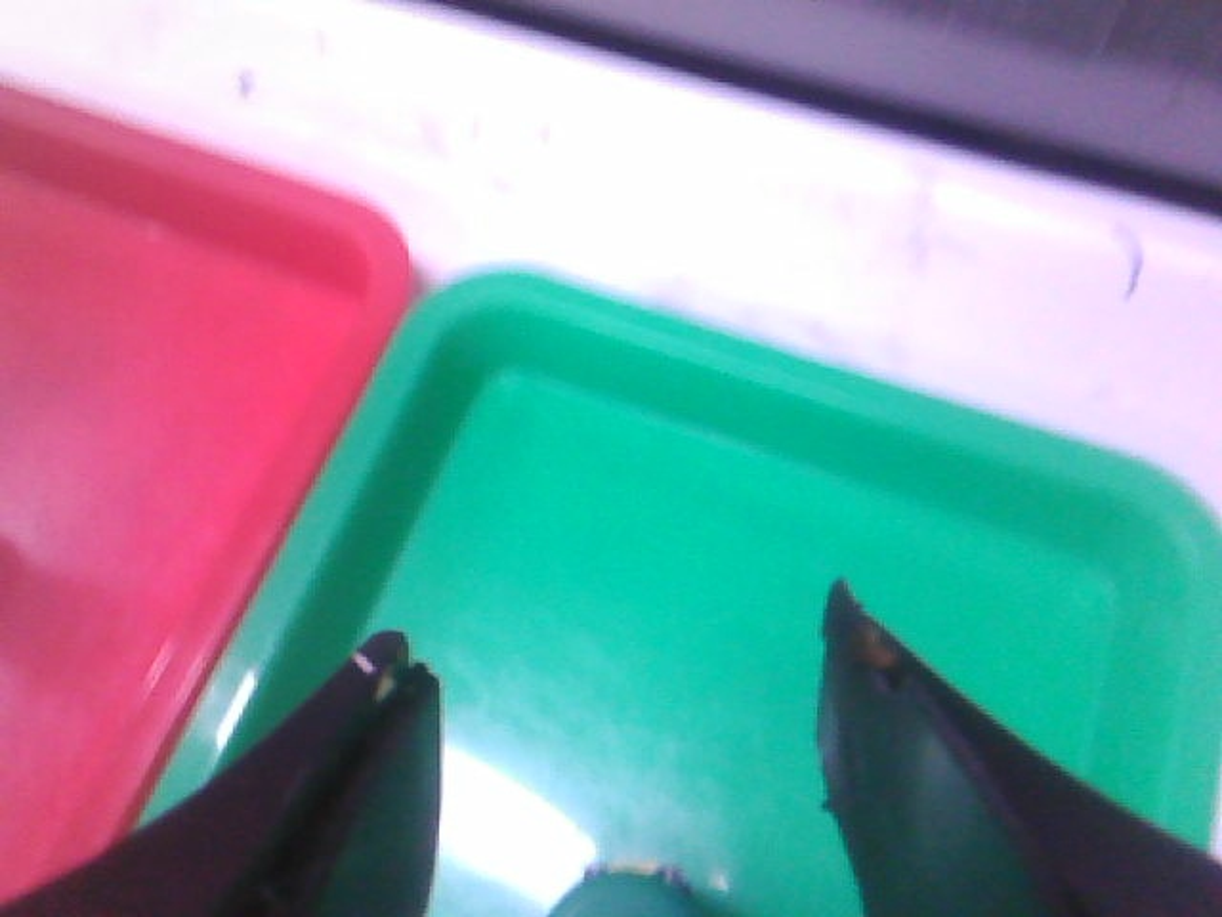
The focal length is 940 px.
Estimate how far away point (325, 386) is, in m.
0.300
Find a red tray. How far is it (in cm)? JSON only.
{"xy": [201, 306], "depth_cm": 35.1}
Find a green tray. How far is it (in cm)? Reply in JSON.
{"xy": [604, 505], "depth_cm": 30.8}
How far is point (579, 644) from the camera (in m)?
0.289
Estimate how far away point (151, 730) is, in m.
0.251
